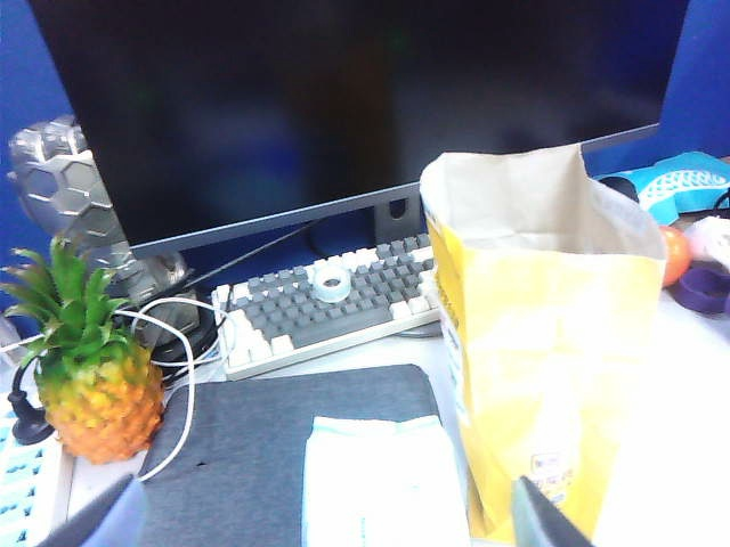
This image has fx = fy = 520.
[request] To centre the bag at <551, 259> in a zoomed-in view, which direction should the image itself be dragged, left or right?
A. left
B. right
[reply] A
[request] Sliding the pineapple straight sideways out of the frame, which way is the longer trip, right or left?
A. left
B. right
[reply] B
[request] If a tool sits on the left side of the pineapple in the camera's view and pushes it sideways, will the pineapple move away from the gripper?
A. yes
B. no
[reply] B
